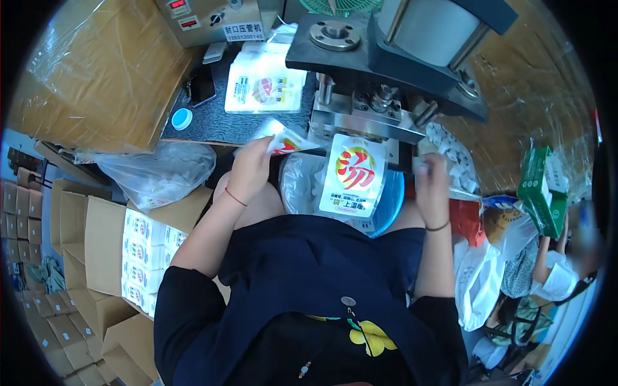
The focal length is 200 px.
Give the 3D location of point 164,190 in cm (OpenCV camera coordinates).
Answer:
(-51.8, -1.2, 61.4)

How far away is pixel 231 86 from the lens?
426 mm

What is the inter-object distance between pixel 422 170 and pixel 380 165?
0.305ft

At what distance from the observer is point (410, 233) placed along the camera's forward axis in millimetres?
595

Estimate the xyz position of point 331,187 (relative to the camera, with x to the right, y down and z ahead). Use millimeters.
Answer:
(54, -11, 379)

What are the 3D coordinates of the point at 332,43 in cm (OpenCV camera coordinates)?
(2.9, -15.1, 15.7)

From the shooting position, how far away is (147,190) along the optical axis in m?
0.549

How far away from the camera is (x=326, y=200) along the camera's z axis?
0.387m

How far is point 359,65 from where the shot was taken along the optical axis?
0.523ft

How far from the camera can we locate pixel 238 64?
420 millimetres

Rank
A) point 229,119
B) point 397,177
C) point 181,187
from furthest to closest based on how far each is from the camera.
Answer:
point 181,187, point 397,177, point 229,119

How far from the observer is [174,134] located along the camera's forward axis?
438mm

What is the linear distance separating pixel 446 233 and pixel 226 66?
677mm

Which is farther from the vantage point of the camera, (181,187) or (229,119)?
(181,187)

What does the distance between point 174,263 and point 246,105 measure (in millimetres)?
401

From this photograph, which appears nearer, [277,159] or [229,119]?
[229,119]

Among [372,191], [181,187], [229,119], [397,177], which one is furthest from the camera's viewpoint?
[181,187]

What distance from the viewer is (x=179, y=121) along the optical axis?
0.427 meters

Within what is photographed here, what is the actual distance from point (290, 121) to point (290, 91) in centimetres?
8.3

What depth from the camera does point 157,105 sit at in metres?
0.372

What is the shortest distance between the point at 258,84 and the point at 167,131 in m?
0.282

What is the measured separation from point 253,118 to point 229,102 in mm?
79

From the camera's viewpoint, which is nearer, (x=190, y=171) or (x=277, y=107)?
(x=277, y=107)
